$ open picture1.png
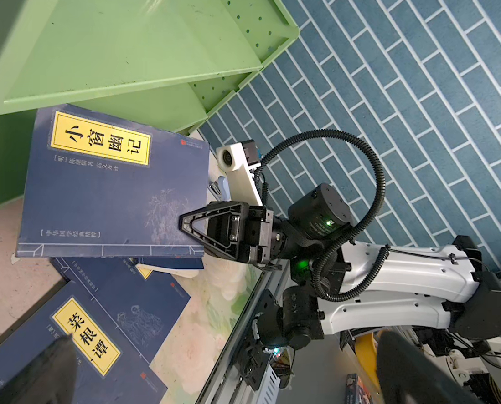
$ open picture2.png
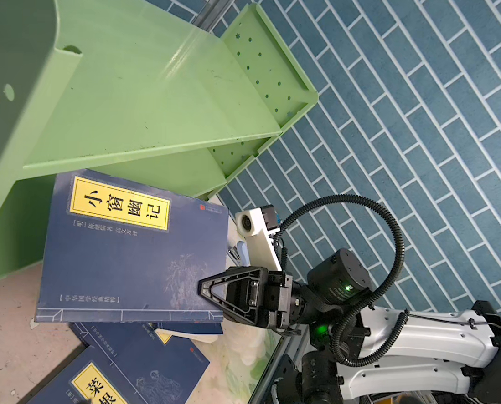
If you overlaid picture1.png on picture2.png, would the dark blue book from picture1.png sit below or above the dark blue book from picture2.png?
Above.
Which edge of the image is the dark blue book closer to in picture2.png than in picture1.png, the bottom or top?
Bottom.
